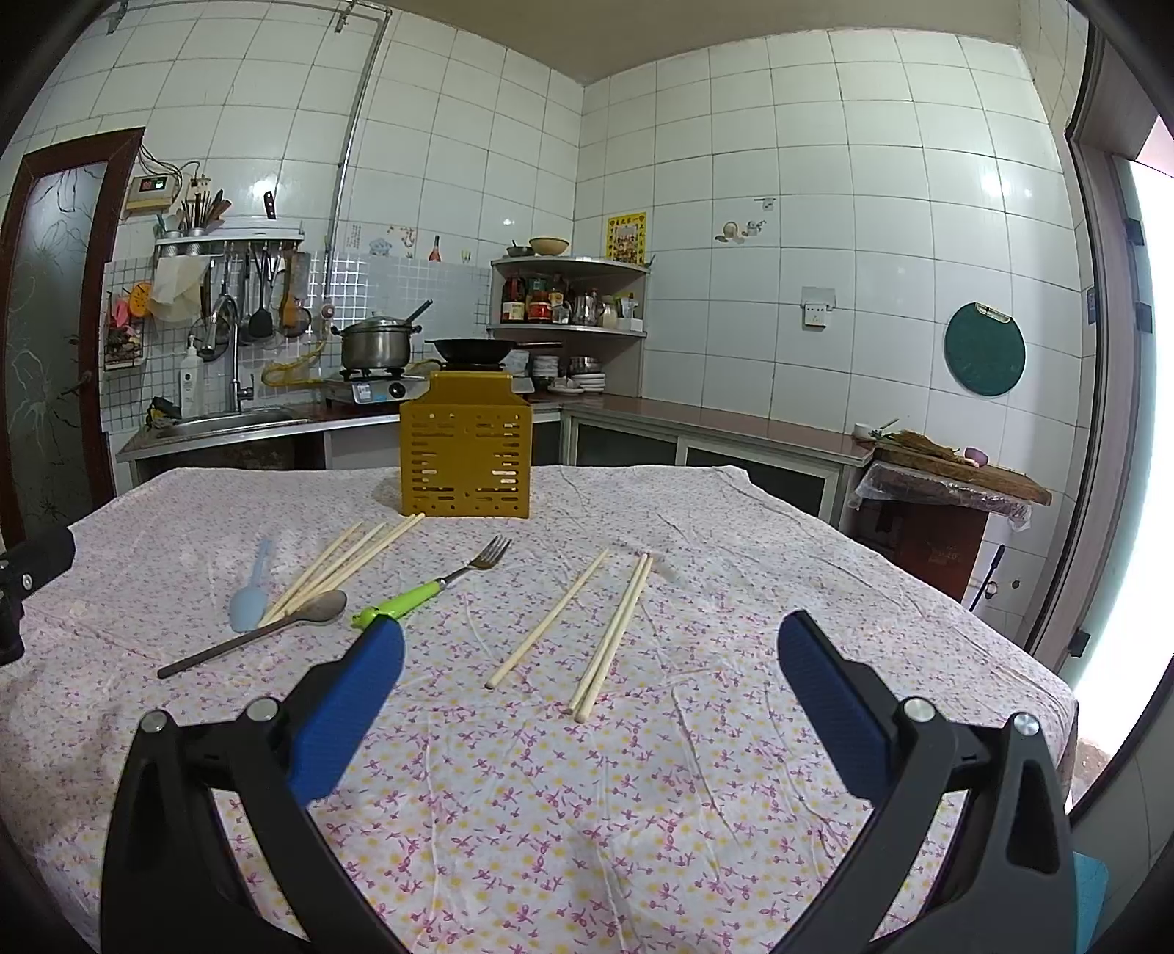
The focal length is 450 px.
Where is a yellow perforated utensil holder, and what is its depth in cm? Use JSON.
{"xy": [467, 435], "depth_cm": 48.9}
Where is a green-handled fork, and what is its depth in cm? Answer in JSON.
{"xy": [422, 594], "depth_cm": 32.6}
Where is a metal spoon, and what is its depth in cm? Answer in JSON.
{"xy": [323, 607], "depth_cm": 28.5}
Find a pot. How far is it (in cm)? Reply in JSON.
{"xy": [376, 343], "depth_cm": 128.8}
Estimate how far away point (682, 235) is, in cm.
185.4
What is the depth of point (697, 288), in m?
1.866
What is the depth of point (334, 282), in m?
1.429
